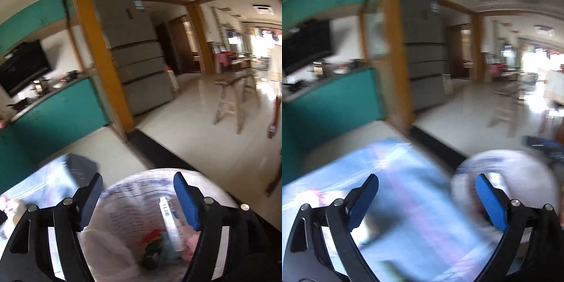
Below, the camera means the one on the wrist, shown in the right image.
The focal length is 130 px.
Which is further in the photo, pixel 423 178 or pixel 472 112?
pixel 472 112

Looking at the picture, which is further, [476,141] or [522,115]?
[522,115]

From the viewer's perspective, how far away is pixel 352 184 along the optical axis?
0.935 ft

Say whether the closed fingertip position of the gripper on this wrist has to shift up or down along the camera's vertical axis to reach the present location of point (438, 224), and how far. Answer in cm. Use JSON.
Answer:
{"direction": "down", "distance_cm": 11.0}

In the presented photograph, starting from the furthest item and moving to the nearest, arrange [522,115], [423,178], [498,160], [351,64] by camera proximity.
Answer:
[522,115] > [351,64] > [498,160] > [423,178]

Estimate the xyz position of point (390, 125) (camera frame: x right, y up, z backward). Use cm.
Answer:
(-39.4, 19.4, -159.3)

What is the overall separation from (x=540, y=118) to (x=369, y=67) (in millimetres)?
2505

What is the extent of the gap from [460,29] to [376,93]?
4.27 m

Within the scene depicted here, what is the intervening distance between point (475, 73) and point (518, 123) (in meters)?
2.83

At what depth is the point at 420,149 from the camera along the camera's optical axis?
1.16 m

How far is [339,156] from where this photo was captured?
3.950 feet

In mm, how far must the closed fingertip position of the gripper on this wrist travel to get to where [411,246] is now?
143

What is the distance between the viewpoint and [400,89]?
1141mm

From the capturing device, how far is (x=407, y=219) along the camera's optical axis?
0.688 feet

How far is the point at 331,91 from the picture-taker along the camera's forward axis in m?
1.19

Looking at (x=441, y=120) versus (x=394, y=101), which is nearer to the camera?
(x=394, y=101)

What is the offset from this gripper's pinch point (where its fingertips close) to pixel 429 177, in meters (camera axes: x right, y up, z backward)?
(0.010, -0.047, -0.158)

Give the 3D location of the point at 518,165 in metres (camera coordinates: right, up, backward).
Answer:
(0.289, -0.076, -0.326)

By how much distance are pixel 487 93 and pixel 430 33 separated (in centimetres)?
174.4

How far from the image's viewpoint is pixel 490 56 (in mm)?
3275

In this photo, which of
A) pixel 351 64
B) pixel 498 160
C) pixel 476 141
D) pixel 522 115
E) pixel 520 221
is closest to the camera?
pixel 520 221

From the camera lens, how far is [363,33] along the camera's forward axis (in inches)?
49.43

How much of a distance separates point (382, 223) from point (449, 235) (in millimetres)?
121

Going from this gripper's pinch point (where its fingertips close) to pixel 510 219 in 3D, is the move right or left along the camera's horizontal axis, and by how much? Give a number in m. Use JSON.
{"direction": "right", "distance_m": 0.047}

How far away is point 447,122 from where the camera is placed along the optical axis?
1534 mm

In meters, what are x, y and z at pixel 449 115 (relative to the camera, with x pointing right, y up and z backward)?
(0.344, 0.332, -1.692)

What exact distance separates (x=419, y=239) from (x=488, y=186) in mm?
164
